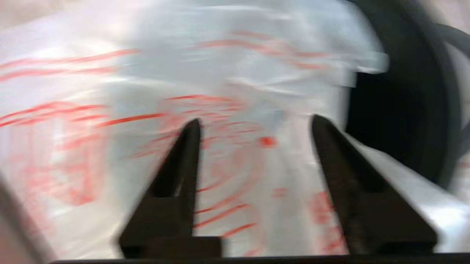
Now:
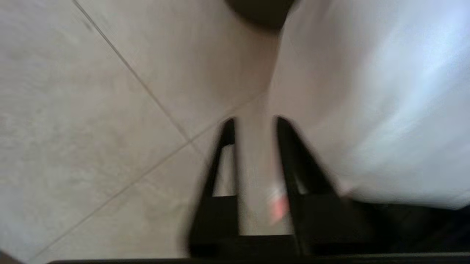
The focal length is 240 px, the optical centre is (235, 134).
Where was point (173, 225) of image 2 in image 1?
out of view
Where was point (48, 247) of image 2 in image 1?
out of view
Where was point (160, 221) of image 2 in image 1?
out of view
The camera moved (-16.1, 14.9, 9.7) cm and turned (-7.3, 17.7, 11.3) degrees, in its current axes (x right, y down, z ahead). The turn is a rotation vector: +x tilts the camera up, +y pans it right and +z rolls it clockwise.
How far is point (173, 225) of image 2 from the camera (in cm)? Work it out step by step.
Match in image 1: out of view, so can't triangulate
Depth ≈ 39.7 cm
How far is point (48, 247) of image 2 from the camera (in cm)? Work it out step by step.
Match in image 1: out of view, so can't triangulate
Depth ≈ 35.5 cm
